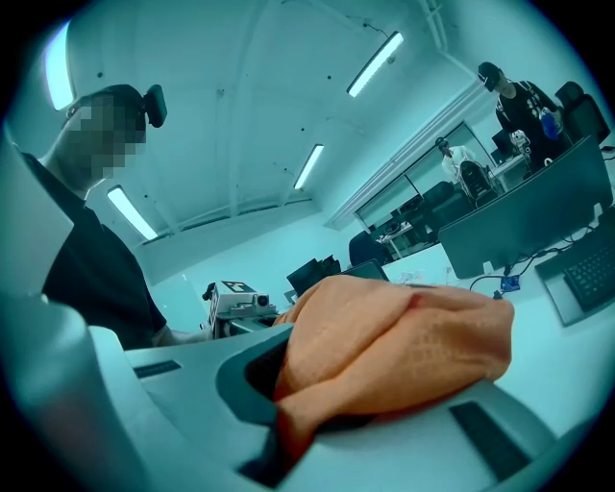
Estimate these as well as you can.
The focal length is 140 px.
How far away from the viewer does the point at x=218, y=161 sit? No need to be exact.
About 78 inches.

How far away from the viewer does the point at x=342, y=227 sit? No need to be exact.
About 162 inches.

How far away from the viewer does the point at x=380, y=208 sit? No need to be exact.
About 133 inches.

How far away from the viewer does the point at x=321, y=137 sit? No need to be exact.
About 98 inches.

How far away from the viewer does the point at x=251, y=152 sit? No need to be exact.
About 85 inches.

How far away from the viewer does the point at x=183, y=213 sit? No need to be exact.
About 95 inches.

